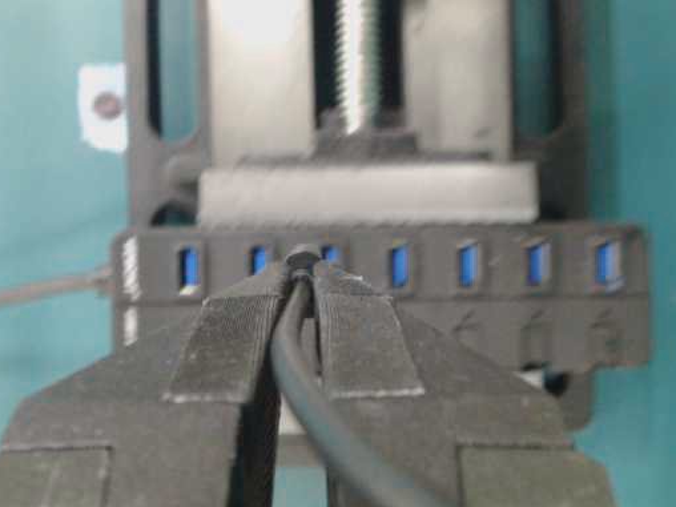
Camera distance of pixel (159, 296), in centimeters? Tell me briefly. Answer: Estimated at 25 cm.
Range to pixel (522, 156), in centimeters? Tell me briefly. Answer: Around 30 cm.
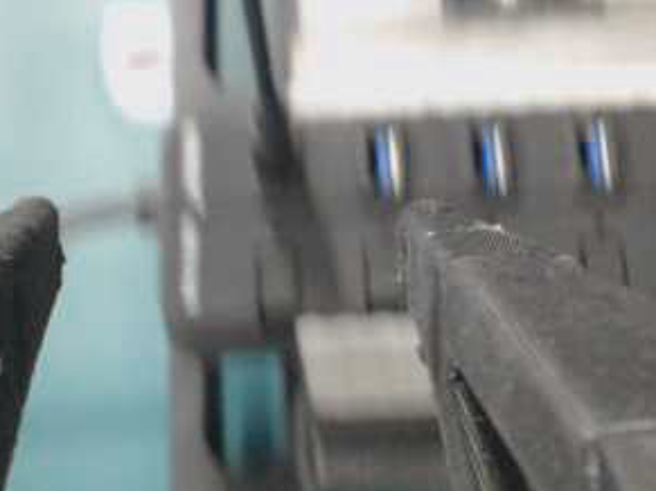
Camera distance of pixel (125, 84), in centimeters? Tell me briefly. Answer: Estimated at 36 cm.
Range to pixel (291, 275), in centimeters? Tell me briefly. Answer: Around 28 cm.
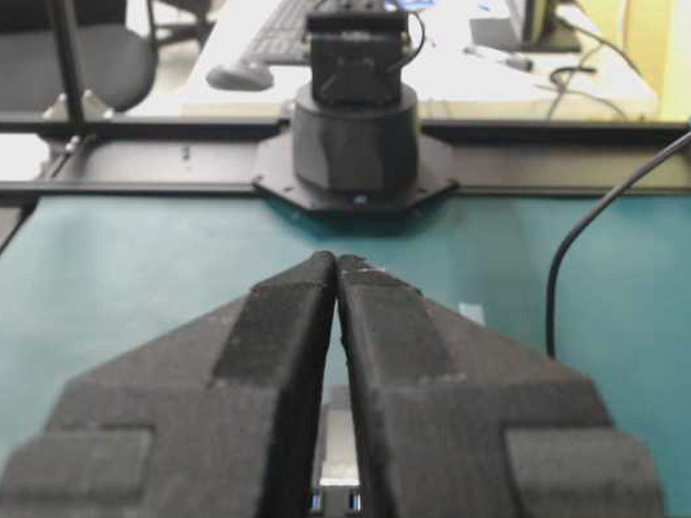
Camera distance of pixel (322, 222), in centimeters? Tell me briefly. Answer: Estimated at 78 cm.
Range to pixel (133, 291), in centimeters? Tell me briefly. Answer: Around 67 cm.
